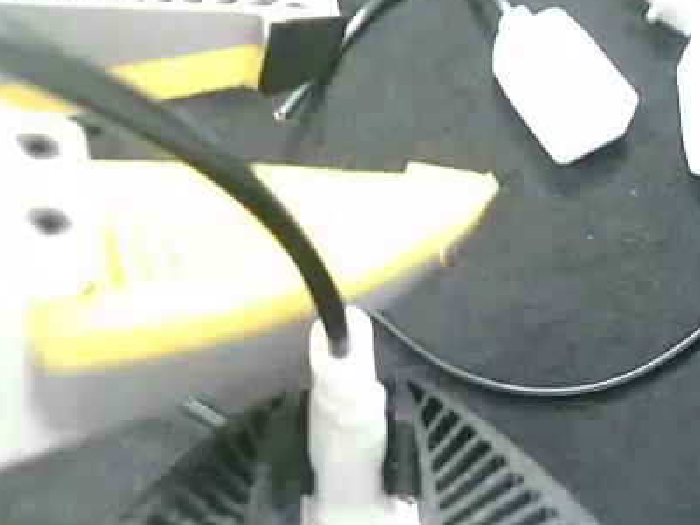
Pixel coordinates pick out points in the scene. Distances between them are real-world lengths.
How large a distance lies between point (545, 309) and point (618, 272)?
27 millimetres

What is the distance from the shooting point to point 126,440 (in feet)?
0.813

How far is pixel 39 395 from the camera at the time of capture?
0.083 meters

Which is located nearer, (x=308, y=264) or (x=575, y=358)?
(x=308, y=264)

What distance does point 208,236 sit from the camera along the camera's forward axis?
92mm

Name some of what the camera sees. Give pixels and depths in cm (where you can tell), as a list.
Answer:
- white plug (344, 475): 11.6 cm
- black cord (259, 204)

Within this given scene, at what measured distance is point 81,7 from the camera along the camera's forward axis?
12.1 cm

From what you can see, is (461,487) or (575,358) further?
(575,358)

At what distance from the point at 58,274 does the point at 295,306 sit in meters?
0.027

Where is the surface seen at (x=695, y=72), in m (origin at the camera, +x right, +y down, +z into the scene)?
(0.120, -0.066, 0.272)

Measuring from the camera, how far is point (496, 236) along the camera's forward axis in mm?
264

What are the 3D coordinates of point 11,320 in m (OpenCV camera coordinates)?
(-0.032, 0.006, 0.078)

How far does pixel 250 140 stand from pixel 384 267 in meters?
0.201

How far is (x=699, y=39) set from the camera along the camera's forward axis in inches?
10.99

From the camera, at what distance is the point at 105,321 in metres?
0.080

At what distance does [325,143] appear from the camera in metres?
0.288

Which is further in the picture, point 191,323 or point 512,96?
point 512,96
